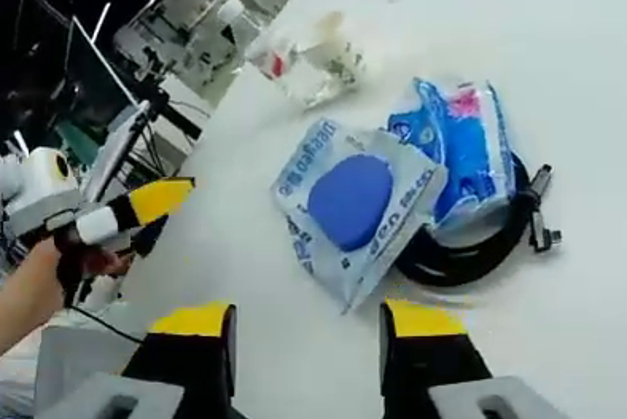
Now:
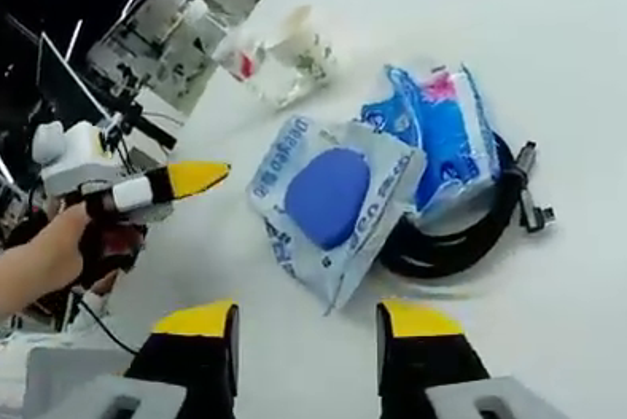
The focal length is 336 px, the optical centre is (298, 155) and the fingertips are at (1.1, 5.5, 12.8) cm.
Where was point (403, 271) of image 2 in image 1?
[418, 278]
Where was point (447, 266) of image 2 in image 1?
[460, 277]
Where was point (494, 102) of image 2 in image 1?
[515, 121]
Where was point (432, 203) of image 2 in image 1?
[449, 216]
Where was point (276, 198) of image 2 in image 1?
[300, 198]
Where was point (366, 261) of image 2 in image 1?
[383, 266]
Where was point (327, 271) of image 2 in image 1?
[345, 272]
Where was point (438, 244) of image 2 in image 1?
[452, 255]
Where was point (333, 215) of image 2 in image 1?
[355, 219]
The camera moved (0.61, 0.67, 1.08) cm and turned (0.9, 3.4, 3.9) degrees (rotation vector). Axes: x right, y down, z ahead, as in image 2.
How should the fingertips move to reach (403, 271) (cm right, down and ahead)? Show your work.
Match in image 1: (418, 278)
Lens distortion: too large to triangulate
Depth ≈ 19.0 cm
Right of the camera ≈ 6.4 cm
Down from the camera ≈ 7.1 cm
Offset = (right, down, depth) - fingertips = (6.4, 7.1, 19.0) - (1.1, 5.5, 12.8) = (5.3, 1.6, 6.2) cm
If I closed now, would that point be between the fingertips? no
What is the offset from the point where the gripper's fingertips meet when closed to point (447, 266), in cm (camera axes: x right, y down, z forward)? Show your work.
Match in image 1: (460, 277)
Lens distortion: too large to triangulate
Depth ≈ 16.9 cm
Right of the camera ≈ 8.4 cm
Down from the camera ≈ 6.3 cm
Offset = (right, down, depth) - fingertips = (8.4, 6.3, 16.9) - (1.1, 5.5, 12.8) = (7.3, 0.8, 4.1) cm
If I closed now, would that point be between the fingertips? no
